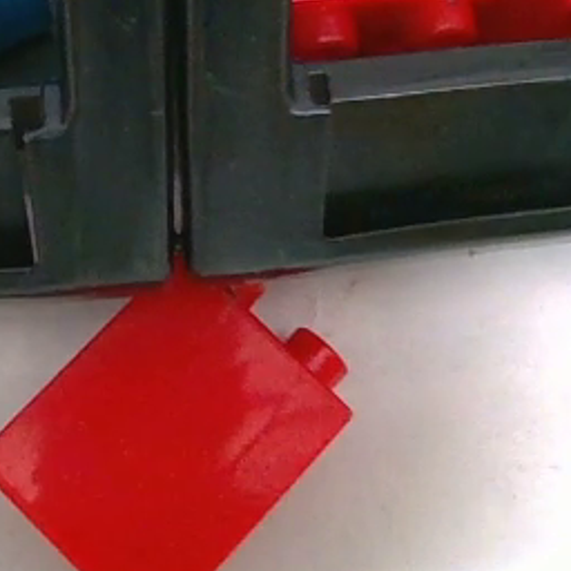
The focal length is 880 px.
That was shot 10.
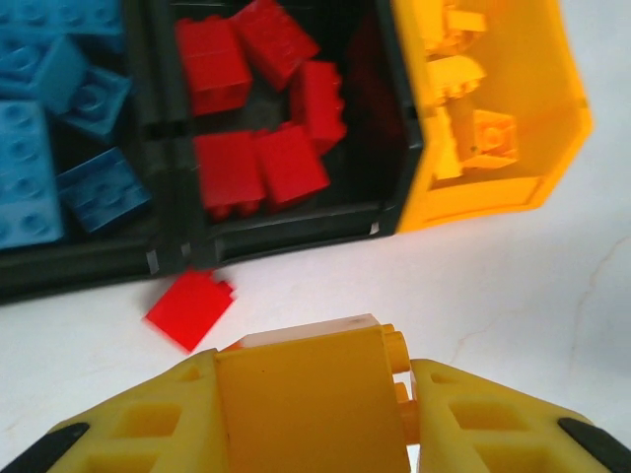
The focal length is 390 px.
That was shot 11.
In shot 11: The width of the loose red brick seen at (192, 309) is 3.9 cm.
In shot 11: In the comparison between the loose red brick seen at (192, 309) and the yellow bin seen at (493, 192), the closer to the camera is the loose red brick.
